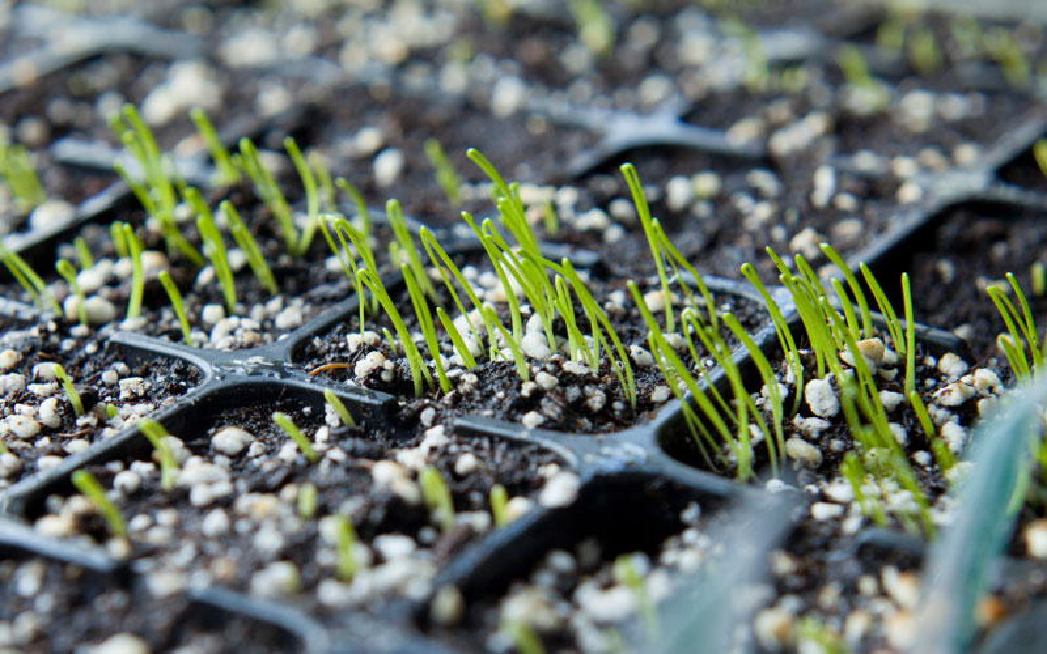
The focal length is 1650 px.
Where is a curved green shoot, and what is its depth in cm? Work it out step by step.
Pixel: (649, 237)
Edges: (628, 164), (674, 330)
Size in the image = √((674 - 628)² + (330 - 164)²) = 172 px
Physical size ≈ 1.9 cm
Depth = focal length × physical size / size in the image = 1650 × 1.9 / 172 = 18.2 cm
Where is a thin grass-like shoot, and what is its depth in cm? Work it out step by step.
Pixel: (217, 259)
Edges: (203, 213), (234, 313)
Size in the image = √((234 - 203)² + (313 - 213)²) = 105 px
Physical size ≈ 1.3 cm
Depth = focal length × physical size / size in the image = 1650 × 1.3 / 105 = 20.4 cm
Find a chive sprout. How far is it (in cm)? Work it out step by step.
Pixel: (270, 192)
Edges: (241, 139), (297, 253)
Size in the image = √((297 - 241)² + (253 - 139)²) = 127 px
Physical size ≈ 1.7 cm
Depth = focal length × physical size / size in the image = 1650 × 1.7 / 127 = 22.1 cm
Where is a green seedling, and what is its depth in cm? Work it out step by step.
Pixel: (153, 178)
Edges: (123, 106), (196, 264)
Size in the image = √((196 - 123)² + (264 - 106)²) = 174 px
Physical size ≈ 2.3 cm
Depth = focal length × physical size / size in the image = 1650 × 2.3 / 174 = 21.8 cm
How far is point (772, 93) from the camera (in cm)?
27.9
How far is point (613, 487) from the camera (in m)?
0.167
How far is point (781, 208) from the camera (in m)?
0.235
